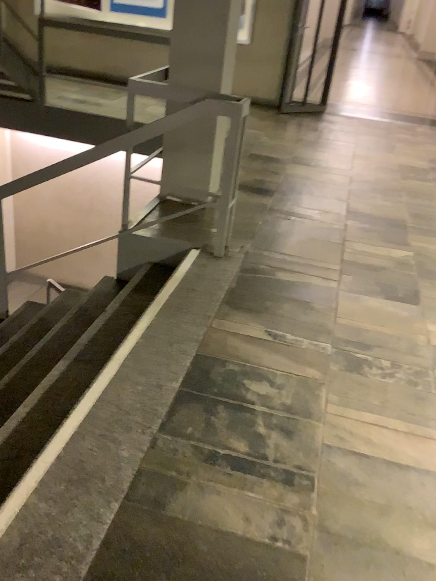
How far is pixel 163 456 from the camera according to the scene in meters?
2.00

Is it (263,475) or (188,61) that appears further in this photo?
(188,61)

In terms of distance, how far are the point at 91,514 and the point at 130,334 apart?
41.5 inches

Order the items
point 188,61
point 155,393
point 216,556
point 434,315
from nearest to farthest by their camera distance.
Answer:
point 216,556 < point 155,393 < point 434,315 < point 188,61

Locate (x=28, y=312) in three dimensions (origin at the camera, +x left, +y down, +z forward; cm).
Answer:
(126, 15, 388)

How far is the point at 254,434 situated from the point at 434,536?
673mm

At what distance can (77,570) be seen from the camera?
62.5 inches

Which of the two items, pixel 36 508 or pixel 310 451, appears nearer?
pixel 36 508

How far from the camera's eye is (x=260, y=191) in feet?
15.6

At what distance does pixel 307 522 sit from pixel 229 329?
112cm

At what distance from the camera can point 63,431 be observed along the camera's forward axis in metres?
2.00

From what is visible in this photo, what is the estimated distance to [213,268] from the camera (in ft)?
11.0

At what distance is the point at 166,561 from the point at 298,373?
110 cm

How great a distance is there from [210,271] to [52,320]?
101 centimetres

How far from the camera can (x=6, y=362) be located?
3.03 m

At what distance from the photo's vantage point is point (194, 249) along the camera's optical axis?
3555 millimetres

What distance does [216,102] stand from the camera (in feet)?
10.8

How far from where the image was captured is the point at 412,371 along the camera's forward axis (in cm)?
266

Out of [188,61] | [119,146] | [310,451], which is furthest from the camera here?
[188,61]

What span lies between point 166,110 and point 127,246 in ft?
2.95

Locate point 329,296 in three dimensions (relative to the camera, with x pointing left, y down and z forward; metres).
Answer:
(-0.61, 0.03, 3.21)

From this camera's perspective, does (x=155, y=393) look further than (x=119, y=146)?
No

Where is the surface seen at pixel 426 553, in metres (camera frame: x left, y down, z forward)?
(-0.63, 0.79, 1.78)
